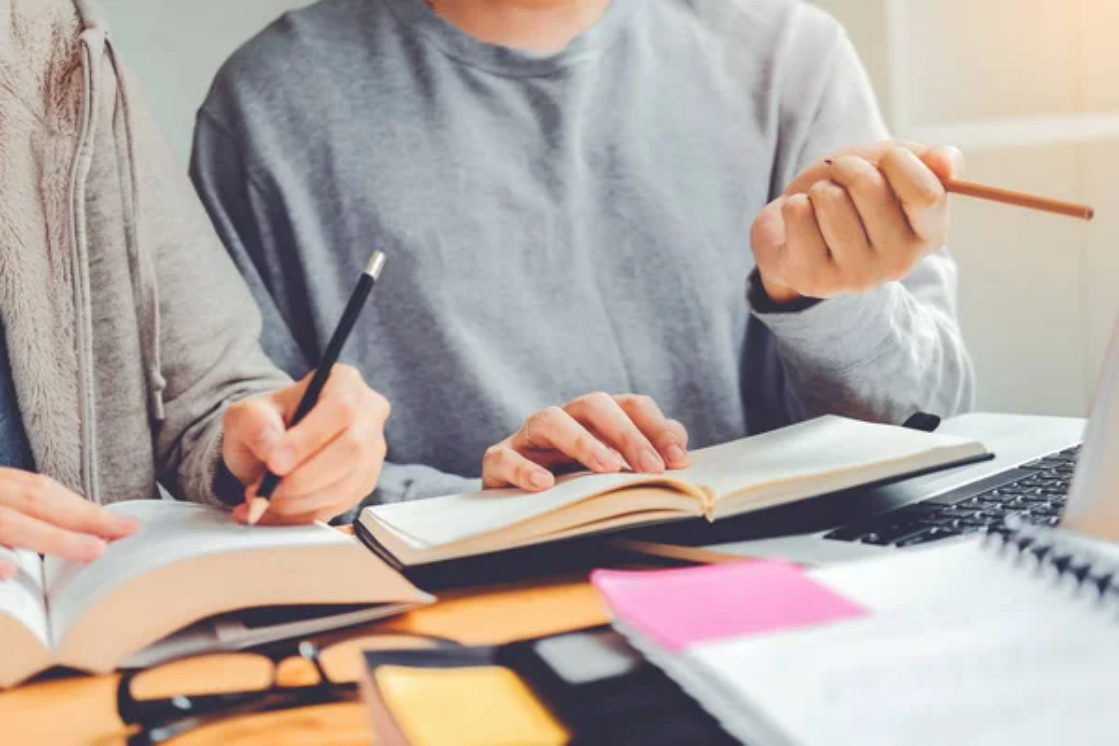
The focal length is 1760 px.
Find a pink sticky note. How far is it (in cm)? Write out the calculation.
Position in the image: (720, 601)
Edges: (607, 601), (860, 607)
Apparent size = √((860 − 607)² + (607 − 601)²) = 253 px
True size ≈ 7.7 cm
Depth = focal length × true size ÷ apparent size = 1760 × 7.7 ÷ 253 = 53.6 cm
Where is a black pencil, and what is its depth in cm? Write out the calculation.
Position in the image: (323, 372)
Edges: (250, 524), (381, 252)
Apparent size = √((381 − 250)² + (524 − 252)²) = 302 px
True size ≈ 13.2 cm
Depth = focal length × true size ÷ apparent size = 1760 × 13.2 ÷ 302 = 76.9 cm
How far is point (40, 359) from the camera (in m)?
0.96
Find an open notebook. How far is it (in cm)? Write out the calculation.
Position in the image: (668, 495)
Edges: (372, 539), (981, 444)
Apparent size = √((981 − 372)² + (539 − 444)²) = 616 px
True size ≈ 26.4 cm
Depth = focal length × true size ÷ apparent size = 1760 × 26.4 ÷ 616 = 75.4 cm
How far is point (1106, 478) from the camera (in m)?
0.61
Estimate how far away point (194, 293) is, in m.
1.01
